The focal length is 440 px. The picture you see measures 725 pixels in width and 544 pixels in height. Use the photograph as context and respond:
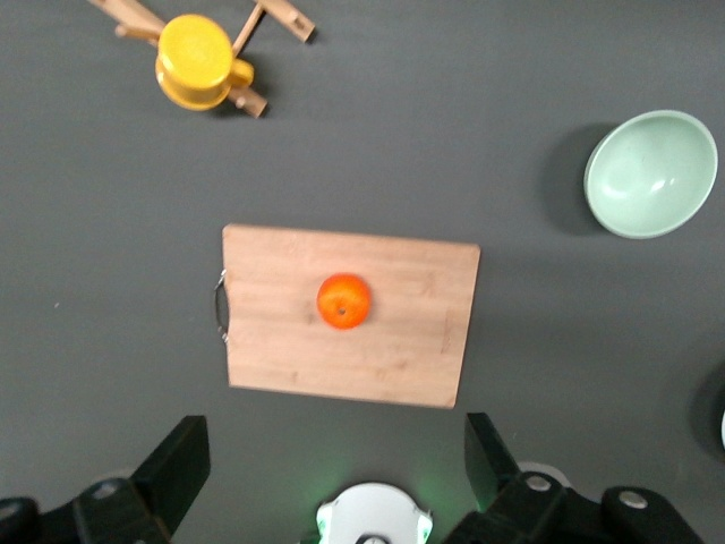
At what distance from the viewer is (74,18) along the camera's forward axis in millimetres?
511

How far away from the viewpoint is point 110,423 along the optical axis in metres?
0.695

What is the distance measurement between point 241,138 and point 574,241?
0.440m

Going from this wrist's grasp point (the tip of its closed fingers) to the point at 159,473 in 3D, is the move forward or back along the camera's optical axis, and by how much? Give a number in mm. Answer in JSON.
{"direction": "back", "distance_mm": 48}

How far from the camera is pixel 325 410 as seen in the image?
66.1 centimetres

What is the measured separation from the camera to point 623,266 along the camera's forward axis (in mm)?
564

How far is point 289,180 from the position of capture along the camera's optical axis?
1.825ft

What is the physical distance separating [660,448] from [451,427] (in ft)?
1.023

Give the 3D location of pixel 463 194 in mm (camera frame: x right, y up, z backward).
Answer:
(122, 103, -548)

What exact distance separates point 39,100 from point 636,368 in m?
0.861

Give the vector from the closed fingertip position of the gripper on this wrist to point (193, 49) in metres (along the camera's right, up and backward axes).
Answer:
(-0.155, 0.279, -0.252)

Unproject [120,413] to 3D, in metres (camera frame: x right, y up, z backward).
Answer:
(-0.387, -0.215, -0.688)

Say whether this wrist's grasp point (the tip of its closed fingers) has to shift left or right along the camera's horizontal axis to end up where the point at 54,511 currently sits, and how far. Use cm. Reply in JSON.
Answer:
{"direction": "left", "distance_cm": 6.5}

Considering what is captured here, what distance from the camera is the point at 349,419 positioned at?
0.664 meters

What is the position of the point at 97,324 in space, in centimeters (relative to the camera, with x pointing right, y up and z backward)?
(-39.3, -7.0, -63.9)

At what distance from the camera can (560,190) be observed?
53.9 centimetres

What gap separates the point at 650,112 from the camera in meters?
0.458

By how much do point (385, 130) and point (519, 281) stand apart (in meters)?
0.260

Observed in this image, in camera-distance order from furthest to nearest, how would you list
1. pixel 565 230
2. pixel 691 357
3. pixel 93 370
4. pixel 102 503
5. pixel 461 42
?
pixel 93 370
pixel 691 357
pixel 565 230
pixel 461 42
pixel 102 503

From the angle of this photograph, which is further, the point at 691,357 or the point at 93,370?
the point at 93,370

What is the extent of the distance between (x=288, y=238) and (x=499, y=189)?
0.894ft

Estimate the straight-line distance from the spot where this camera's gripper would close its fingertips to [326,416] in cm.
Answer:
52.5

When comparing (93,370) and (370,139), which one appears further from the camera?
(93,370)

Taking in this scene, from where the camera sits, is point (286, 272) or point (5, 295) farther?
point (5, 295)

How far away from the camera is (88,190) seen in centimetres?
57.6

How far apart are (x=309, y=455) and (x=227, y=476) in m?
0.149

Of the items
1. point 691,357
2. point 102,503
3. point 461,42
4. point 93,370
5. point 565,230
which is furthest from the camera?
point 93,370
